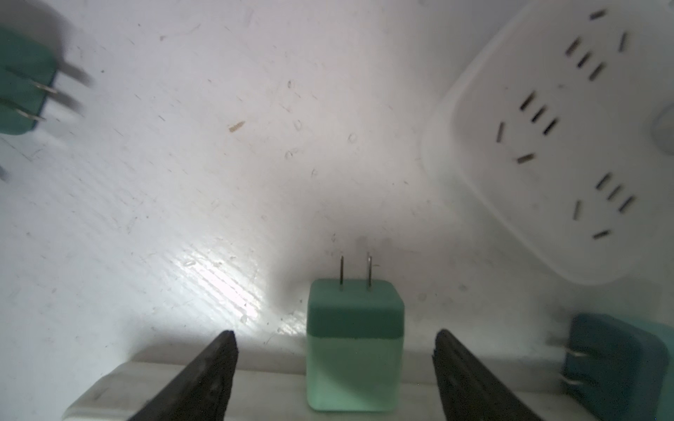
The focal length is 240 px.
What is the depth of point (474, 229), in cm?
12.2
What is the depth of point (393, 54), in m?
0.113
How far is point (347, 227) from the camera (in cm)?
11.9
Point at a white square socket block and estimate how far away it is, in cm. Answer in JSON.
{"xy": [565, 146], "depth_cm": 9.0}
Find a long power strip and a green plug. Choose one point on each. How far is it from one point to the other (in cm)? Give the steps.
Long power strip: at (109, 391), depth ≈ 9.9 cm
Green plug: at (355, 346), depth ≈ 9.8 cm
Offset across the image ≈ 10.5 cm
Depth offset = 9.9 − 9.8 = 0.1 cm
Total distance = √(offset across the image² + depth offset²) = √(10.5² + 0.1²) = 10.5 cm
